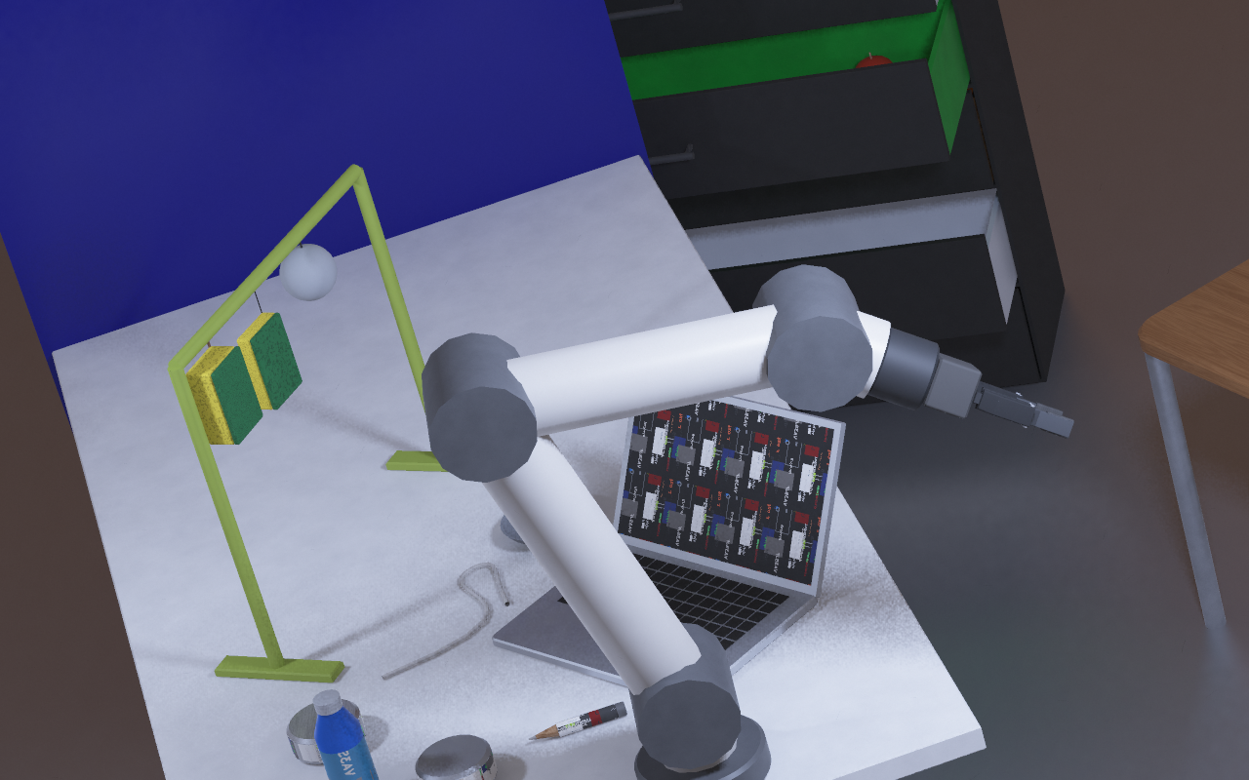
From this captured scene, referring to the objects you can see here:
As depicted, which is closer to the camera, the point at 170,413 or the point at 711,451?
the point at 711,451

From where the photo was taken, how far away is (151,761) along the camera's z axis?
6.342 m

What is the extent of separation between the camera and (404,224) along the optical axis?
6.070 meters

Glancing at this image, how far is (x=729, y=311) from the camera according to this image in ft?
18.538

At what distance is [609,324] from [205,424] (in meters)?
0.830

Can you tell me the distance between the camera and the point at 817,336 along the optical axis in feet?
14.835

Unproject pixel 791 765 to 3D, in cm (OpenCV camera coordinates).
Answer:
(17.7, 39.8, 474.1)

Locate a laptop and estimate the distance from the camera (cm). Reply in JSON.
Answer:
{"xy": [711, 527], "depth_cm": 510.6}

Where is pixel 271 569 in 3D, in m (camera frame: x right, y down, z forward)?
(-0.423, 0.216, 5.376)

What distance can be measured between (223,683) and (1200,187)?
2.397m

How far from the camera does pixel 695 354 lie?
4527 mm

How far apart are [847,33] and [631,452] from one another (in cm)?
140.9

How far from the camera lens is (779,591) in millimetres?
5025

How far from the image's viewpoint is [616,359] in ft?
14.820

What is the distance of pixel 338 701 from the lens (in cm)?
481.8

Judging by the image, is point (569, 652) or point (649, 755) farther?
point (569, 652)

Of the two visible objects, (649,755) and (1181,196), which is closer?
(649,755)

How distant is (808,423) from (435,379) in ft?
2.092

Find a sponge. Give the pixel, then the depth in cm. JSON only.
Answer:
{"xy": [224, 395], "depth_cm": 498.5}
